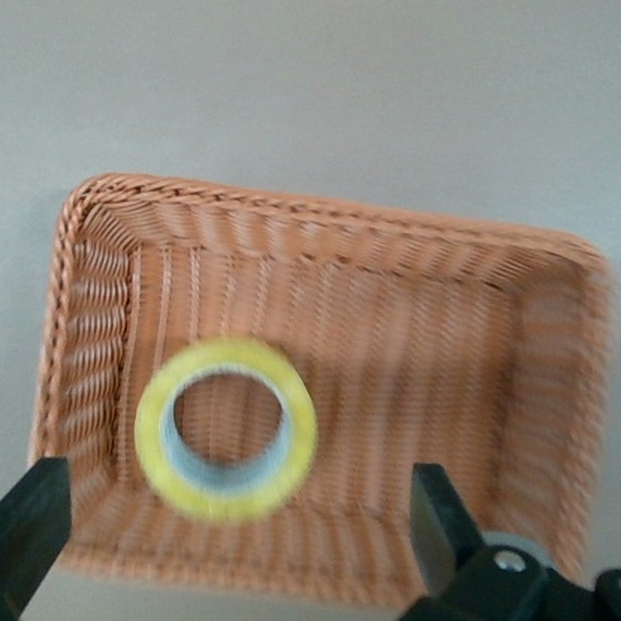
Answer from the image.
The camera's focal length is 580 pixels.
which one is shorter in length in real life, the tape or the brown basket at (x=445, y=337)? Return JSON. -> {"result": "tape"}
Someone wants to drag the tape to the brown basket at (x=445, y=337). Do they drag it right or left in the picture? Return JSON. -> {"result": "right"}
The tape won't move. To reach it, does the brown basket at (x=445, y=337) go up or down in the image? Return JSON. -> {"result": "down"}
